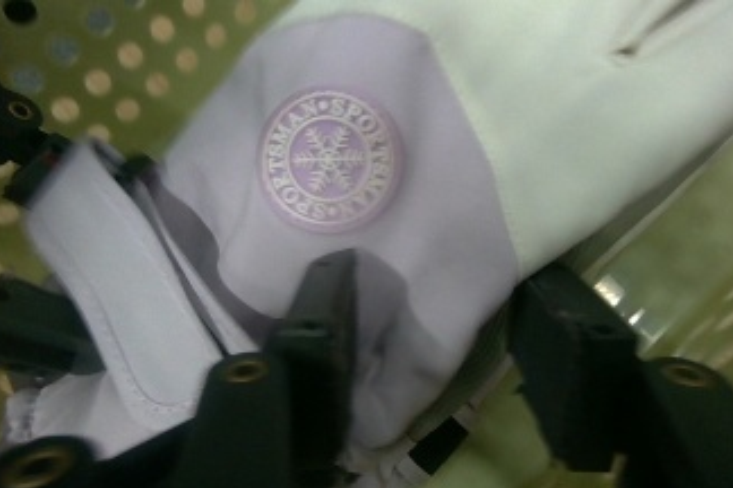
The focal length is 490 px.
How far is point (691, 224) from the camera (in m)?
0.153
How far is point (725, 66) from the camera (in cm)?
8.4
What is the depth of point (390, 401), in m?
0.091
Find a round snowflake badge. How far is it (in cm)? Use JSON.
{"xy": [329, 161], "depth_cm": 9.1}
